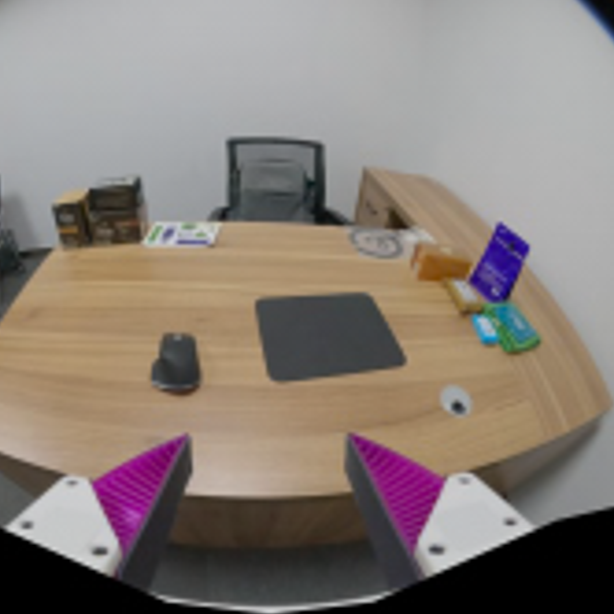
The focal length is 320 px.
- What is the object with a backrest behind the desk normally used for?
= Sitting on
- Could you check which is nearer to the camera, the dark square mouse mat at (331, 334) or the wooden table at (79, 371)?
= wooden table
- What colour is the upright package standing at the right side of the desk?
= The upright package is purple.
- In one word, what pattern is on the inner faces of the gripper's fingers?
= Ridged
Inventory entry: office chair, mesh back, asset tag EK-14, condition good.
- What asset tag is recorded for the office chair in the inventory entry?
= EK-14
